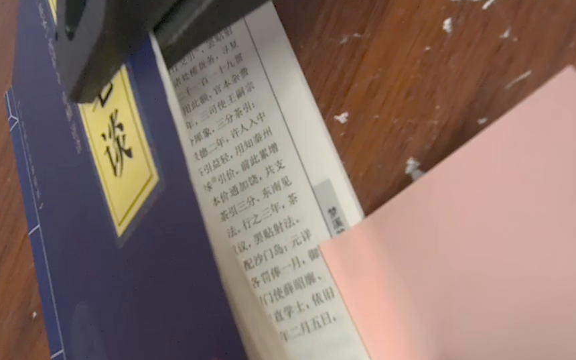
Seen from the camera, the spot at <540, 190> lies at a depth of 12.3 centimetres.
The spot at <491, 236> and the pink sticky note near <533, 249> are 1.0 centimetres apart.
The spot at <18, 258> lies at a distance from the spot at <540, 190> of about 19.8 centimetres.
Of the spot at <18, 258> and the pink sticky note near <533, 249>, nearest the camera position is the pink sticky note near <533, 249>.
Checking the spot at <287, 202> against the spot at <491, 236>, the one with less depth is the spot at <491, 236>.
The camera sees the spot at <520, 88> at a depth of 12.9 centimetres.
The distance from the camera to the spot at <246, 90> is 15.9 centimetres.
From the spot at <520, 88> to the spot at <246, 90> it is 8.4 centimetres.
